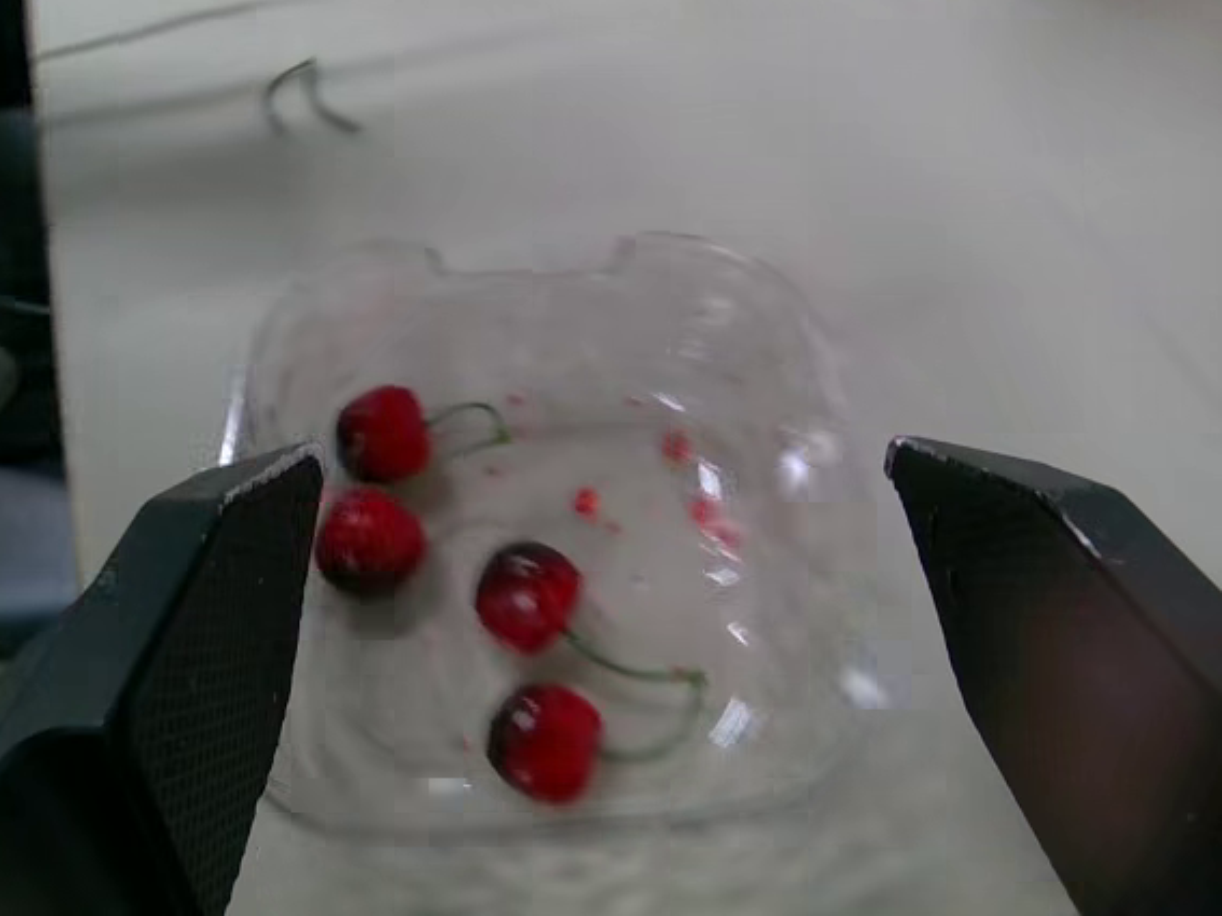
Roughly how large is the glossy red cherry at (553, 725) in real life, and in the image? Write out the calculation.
Actual size ≈ 3.1 cm
Opposite edges: (520, 792), (571, 690)
Size in the image = √((571 − 520)² + (792 − 690)²) = 114 px
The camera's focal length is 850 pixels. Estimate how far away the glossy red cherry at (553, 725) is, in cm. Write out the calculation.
Distance = focal length × actual size / size in the image = 850 × 3.1 / 114 = 23.1 cm
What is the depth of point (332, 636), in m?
0.26
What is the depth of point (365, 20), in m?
0.39
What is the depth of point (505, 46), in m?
0.38
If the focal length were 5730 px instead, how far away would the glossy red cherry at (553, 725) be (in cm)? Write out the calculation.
Distance = focal length × actual size / size in the image = 5730 × 3.1 / 114 = 155.8 cm
